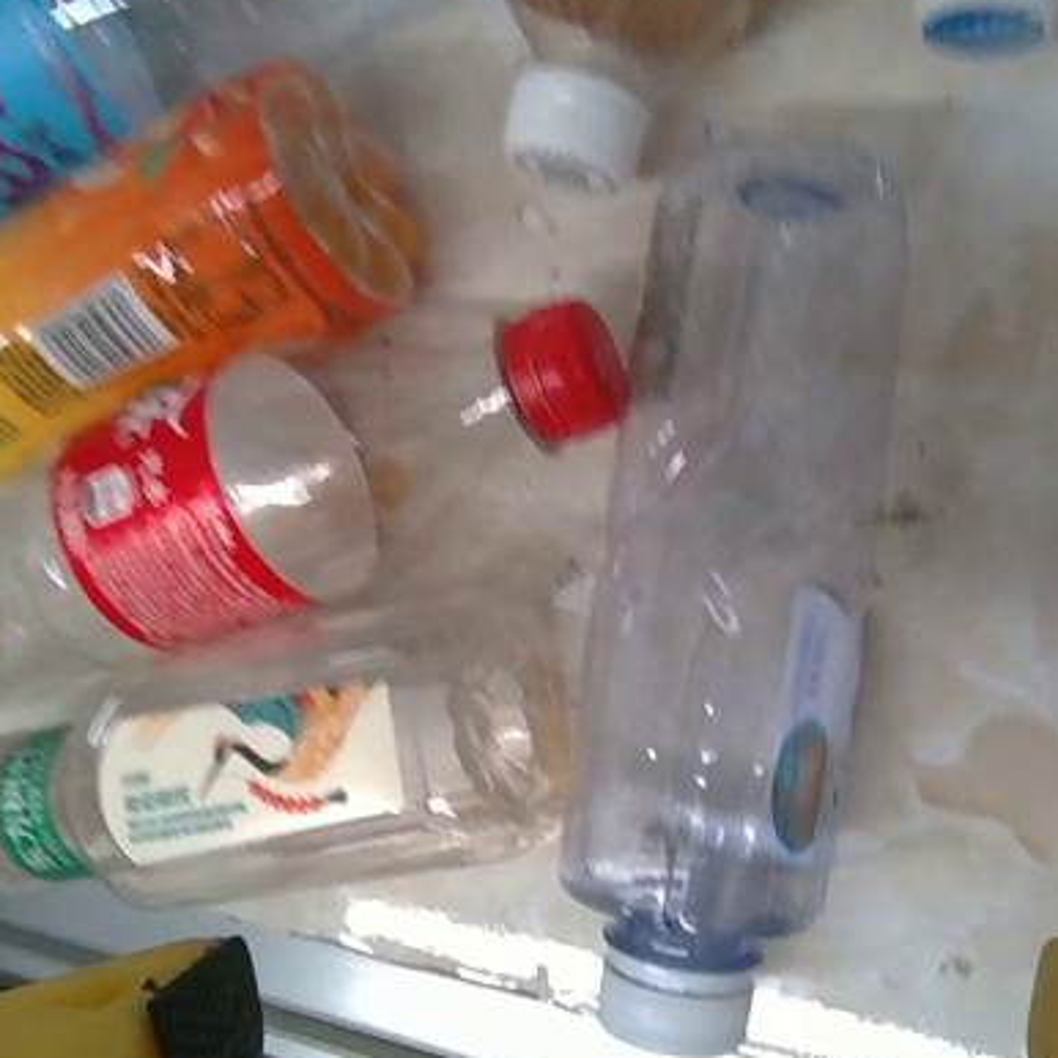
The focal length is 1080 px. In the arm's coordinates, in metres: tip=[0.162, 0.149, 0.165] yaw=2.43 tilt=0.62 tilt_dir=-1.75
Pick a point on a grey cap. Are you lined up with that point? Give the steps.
Grey cap: pixel (670, 1001)
Where the gripper would land if it went straight down: (874, 789)
Error right in the picture ≈ -0.034 m
Error up in the picture ≈ -0.037 m
Picture right, in the arm's axes = (cos(yaw), sin(yaw)) = (cos(2.43), sin(2.43)) = (-0.757, 0.653)
Picture up, in the arm's axes = (-sin(yaw), cos(yaw)) = (-0.653, -0.757)
Move = error right × picture right + error up × picture up = -0.034 × (-0.757, 0.653) + (-0.037) × (-0.653, -0.757) = (0.050, 0.006) m
Target = tip + move = (0.162, 0.149) + (0.050, 0.006) = (0.212, 0.155) m
Length of the move = √(0.050² + 0.006²) = 0.050 m
Lined up (within 0.02 m)? 0.050 ≥ 0.02, so no
